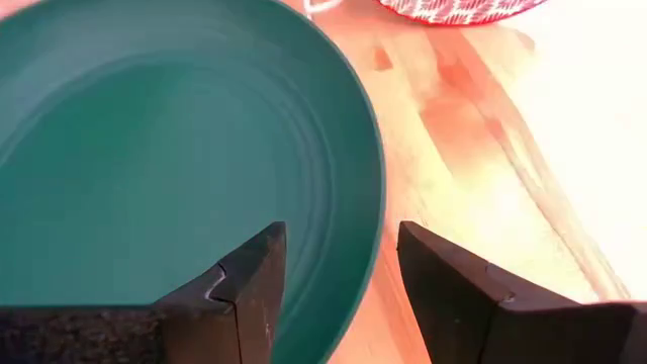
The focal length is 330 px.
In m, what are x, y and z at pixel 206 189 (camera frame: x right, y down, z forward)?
(-0.064, 0.005, 0.181)

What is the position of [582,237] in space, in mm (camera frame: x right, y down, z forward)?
(137, 30, 173)

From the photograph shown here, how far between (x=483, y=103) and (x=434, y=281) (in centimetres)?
15.8

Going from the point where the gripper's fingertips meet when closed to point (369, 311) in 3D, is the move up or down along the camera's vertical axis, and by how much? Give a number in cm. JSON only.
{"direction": "down", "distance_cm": 4.6}

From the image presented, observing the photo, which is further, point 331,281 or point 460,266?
point 331,281

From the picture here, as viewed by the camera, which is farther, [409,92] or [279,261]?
[409,92]

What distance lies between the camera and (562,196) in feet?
0.594

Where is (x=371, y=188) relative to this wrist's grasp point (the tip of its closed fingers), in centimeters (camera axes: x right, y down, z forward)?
(1.3, -1.5, 5.5)

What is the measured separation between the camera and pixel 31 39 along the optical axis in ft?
0.646

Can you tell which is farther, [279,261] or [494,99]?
[494,99]

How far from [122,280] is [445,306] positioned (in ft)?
0.517

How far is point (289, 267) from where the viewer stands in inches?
6.44

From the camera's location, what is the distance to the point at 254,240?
3.51 inches

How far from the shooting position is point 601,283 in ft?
0.541

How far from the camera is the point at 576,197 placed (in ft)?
0.592

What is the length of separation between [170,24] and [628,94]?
0.290 meters

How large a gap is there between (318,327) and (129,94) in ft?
0.583

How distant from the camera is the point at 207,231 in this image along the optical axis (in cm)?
17.3

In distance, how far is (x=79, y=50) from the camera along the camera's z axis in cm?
20.6

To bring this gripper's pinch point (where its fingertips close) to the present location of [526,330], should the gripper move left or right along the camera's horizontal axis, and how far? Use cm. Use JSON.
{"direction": "right", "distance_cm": 2.1}

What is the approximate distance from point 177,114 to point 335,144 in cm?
9.8

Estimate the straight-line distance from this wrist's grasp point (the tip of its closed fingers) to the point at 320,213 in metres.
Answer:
0.064

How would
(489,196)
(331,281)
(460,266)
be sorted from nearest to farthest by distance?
(460,266) < (331,281) < (489,196)

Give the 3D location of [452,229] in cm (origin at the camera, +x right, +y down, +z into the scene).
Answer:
(6.9, 2.6, 17.6)

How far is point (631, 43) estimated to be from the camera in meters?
0.215

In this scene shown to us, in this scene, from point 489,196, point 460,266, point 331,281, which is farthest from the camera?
point 489,196

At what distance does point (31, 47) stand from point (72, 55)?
0.065 ft
